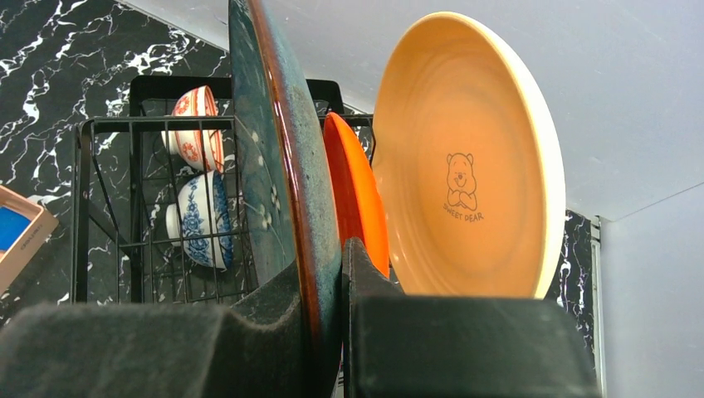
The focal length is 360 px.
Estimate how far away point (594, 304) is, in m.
0.64
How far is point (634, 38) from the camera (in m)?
0.44
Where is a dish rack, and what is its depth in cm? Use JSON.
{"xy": [130, 177], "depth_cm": 45.5}
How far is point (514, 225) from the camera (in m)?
0.18
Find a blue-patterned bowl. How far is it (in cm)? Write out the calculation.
Pixel: (201, 198)
Edges: (191, 180), (204, 265)
Apparent size = √((204 − 191)² + (265 − 180)²) = 86 px
Actual size ≈ 9.4 cm
Distance from the camera = focal length × actual size / apparent size = 360 × 9.4 / 86 = 39.3 cm
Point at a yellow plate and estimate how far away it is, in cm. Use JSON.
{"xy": [467, 165], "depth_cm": 21.6}
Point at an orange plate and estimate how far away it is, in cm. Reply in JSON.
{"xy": [358, 199], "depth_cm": 18.9}
